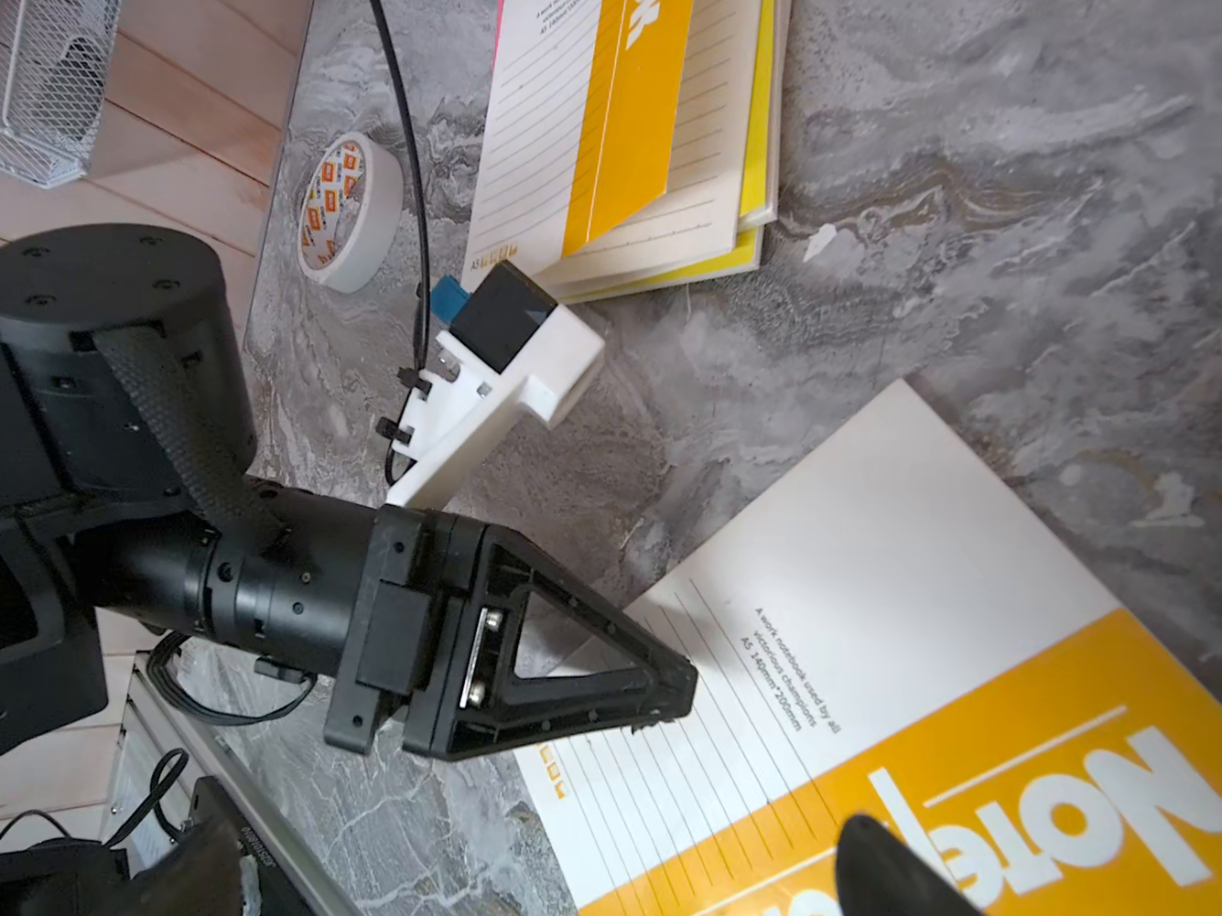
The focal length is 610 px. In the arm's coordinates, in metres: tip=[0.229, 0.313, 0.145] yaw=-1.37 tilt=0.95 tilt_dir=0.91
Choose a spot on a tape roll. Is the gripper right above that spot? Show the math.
Tape roll: at (353, 186)
Spot straight below the gripper: (833, 751)
Error right in the image ≈ -0.259 m
Error up in the image ≈ 0.298 m
Image right, in the arm's axes = (cos(yaw), sin(yaw)) = (cos(-1.37), sin(-1.37)) = (0.199, -0.980)
Image up, in the arm's axes = (-sin(yaw), cos(yaw)) = (0.980, 0.199)
Move = error right * image right + error up * image up = -0.259 * (0.199, -0.980) + 0.298 * (0.980, 0.199) = (0.240, 0.313) m
New position = tip + move = (0.229, 0.313) + (0.240, 0.313) = (0.469, 0.626) m
Distance to move = sqrt(0.240^2 + 0.313^2) = 0.394 m
Lined up (within 0.02 m)? 0.394 >= 0.02, so no
